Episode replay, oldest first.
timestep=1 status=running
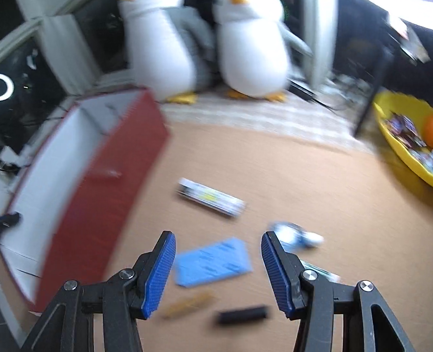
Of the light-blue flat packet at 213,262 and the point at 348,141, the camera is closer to the light-blue flat packet at 213,262.
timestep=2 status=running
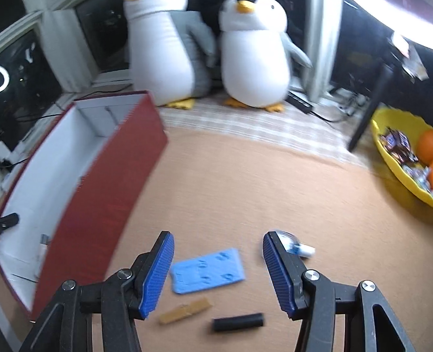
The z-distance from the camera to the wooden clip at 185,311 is 17 cm.
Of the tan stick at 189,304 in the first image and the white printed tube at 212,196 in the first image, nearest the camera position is the tan stick.
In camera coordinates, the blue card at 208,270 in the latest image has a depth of 20 cm.
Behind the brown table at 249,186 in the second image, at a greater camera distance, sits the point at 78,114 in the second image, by 4 cm.
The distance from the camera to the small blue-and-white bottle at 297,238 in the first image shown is 19 cm.
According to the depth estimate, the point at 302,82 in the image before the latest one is 36 cm from the camera.
